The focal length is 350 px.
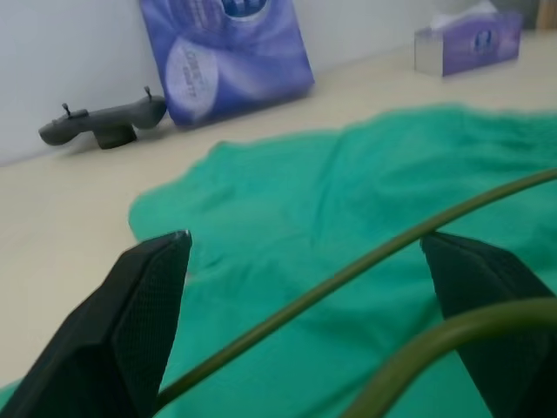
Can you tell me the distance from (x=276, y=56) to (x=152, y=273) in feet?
1.78

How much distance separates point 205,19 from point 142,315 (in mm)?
572

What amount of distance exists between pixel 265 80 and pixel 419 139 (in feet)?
1.15

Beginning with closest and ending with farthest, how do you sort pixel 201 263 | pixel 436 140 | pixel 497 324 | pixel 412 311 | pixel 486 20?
1. pixel 497 324
2. pixel 412 311
3. pixel 201 263
4. pixel 436 140
5. pixel 486 20

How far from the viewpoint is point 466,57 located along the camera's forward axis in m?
0.50

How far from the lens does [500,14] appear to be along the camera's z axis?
19.44 inches

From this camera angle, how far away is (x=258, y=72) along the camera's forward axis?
0.55 metres

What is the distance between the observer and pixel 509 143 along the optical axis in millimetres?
230

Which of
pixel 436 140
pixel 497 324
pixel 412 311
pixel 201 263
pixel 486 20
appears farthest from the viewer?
pixel 486 20

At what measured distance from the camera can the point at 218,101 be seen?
537 mm

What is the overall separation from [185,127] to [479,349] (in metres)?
0.57

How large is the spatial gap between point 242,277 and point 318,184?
109 mm

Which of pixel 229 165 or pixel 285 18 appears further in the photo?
pixel 285 18

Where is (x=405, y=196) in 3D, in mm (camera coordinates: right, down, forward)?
(75, -8, 203)

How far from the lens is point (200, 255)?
0.649ft

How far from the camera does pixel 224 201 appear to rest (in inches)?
10.38

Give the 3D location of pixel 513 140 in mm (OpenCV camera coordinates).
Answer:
(160, -47, 230)

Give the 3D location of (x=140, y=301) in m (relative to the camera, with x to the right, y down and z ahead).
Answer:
(-0.027, 0.018, 0.067)

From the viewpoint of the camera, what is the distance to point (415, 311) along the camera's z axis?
0.12m

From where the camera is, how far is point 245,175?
296 mm

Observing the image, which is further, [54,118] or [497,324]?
[54,118]

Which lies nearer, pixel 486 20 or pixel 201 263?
pixel 201 263

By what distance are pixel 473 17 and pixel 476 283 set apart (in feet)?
1.88
